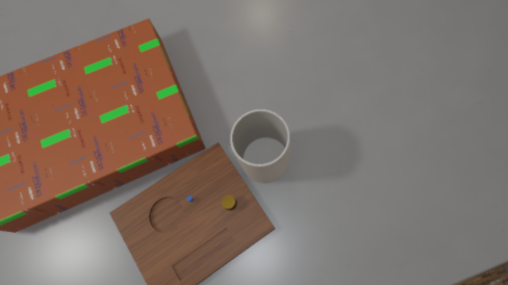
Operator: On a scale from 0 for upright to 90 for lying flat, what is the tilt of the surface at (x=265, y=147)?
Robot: 90 deg.
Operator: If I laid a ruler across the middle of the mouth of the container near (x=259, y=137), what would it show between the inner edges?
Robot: 2.3 inches.
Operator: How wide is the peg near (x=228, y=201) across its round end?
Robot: 0.6 inches.
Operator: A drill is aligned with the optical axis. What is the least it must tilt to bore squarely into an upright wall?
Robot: 73 deg.
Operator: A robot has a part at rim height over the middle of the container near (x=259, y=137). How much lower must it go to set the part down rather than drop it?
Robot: 3.8 inches.
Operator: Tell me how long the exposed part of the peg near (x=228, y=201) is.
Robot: 0.7 inches.
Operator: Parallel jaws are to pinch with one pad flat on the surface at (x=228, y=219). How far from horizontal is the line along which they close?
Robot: 90 deg.
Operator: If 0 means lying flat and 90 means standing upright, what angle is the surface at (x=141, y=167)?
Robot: 90 deg.
